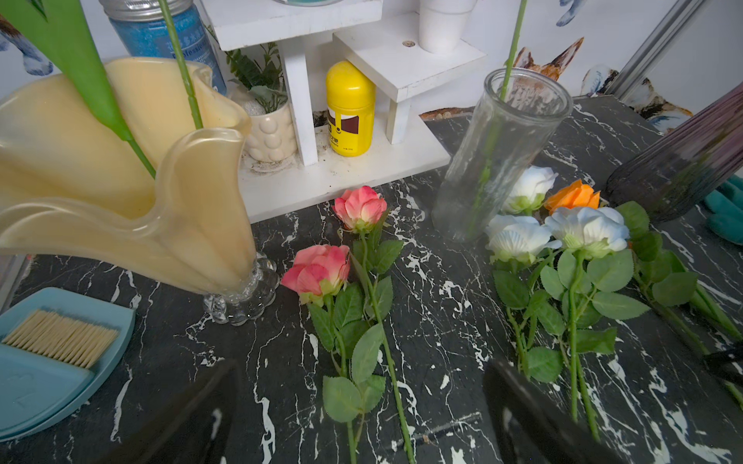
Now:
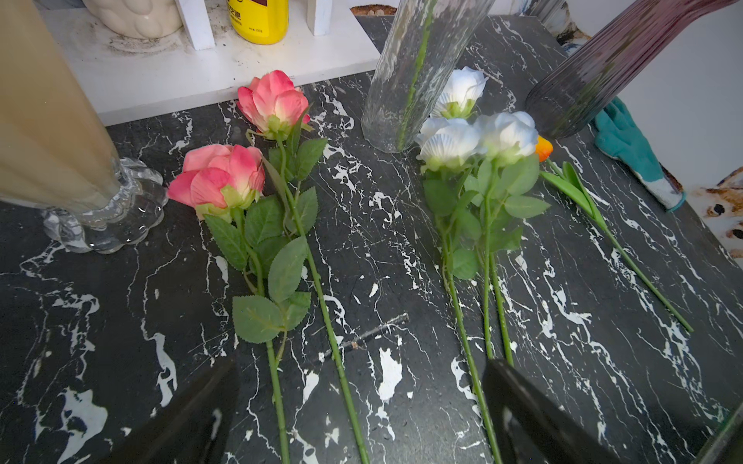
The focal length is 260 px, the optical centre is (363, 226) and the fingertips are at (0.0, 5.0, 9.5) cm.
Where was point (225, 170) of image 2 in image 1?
[323, 266]
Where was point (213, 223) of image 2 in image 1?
[312, 310]
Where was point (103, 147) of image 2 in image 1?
[250, 252]
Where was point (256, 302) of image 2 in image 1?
[341, 384]
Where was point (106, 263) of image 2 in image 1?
[235, 333]
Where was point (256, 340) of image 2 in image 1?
[340, 419]
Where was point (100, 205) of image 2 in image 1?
[239, 290]
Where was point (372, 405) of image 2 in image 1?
out of view
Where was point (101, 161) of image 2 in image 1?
[248, 263]
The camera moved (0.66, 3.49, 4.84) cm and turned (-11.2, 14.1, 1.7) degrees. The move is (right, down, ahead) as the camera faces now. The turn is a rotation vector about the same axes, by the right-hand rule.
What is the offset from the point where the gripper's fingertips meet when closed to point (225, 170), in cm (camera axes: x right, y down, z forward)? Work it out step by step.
In image 1: (323, 266)
Lens distortion: small, but non-square pixels can throw off triangulation
Estimated depth ~ 23.3 cm
Right of the camera ~ -12.4 cm
Down from the camera ~ -4.7 cm
Offset = (right, down, depth) - fingertips = (-12.4, -4.7, 23.3) - (0.0, 5.0, 9.5) = (-12.4, -9.7, 13.8) cm
Would closing now pinch that exact spot? no
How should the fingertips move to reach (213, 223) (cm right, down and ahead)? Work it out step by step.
In image 1: (312, 310)
Lens distortion: small, but non-square pixels can throw off triangulation
Estimated depth ~ 21.3 cm
Right of the camera = (x - centre x) * depth / focal length = (213 - 363) * 21.3 / 260 = -12.3 cm
Down from the camera = (y - centre y) * depth / focal length = (223 - 226) * 21.3 / 260 = -0.2 cm
Offset = (right, down, depth) - fingertips = (-12.3, -0.2, 21.3) - (0.0, 5.0, 9.5) = (-12.3, -5.2, 11.8) cm
Would closing now pinch that exact spot? no
